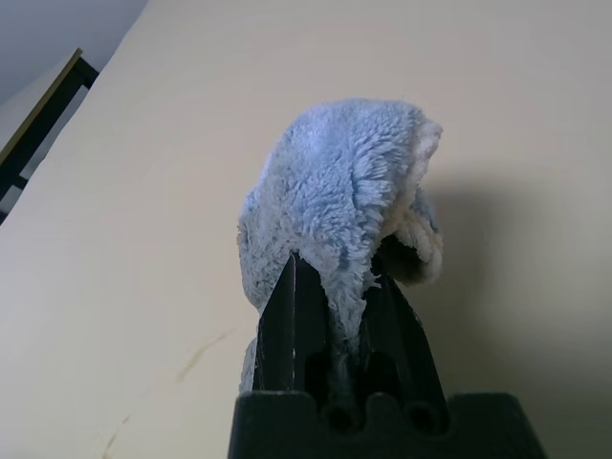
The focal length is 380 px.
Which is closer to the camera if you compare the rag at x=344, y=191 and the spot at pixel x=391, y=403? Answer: The spot at pixel x=391, y=403
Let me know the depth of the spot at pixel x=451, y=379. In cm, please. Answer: 13.4 cm
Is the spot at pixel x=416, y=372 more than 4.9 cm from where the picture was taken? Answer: Yes
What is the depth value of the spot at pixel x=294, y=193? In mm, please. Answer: 104 mm
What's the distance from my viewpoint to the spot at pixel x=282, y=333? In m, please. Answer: 0.083 m
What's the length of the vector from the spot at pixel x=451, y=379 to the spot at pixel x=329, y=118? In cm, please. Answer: 10.1 cm
